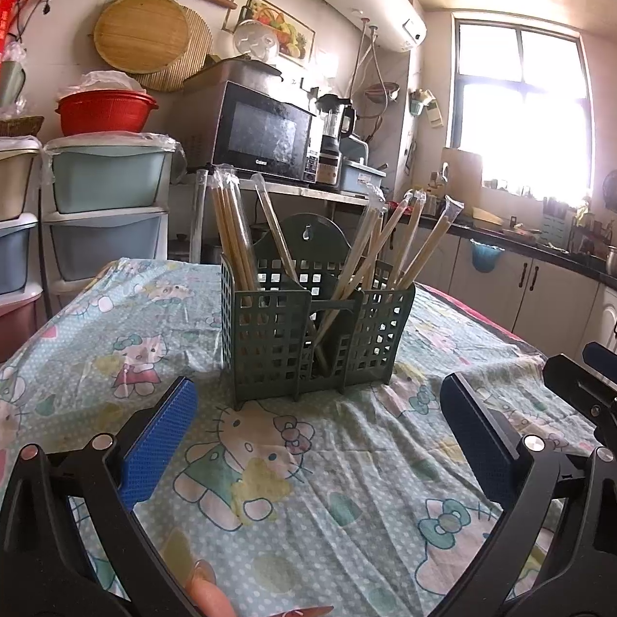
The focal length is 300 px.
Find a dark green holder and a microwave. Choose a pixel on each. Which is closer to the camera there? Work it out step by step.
Dark green holder: at (267, 341), depth ~ 23.8 cm
Microwave: at (224, 123), depth ~ 68.1 cm
Comparison: 23.8 < 68.1
Closer to the camera: dark green holder
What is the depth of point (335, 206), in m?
1.772
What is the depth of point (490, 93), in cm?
156.5
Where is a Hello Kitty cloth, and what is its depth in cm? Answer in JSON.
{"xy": [351, 501], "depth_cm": 16.4}
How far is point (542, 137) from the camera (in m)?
1.407
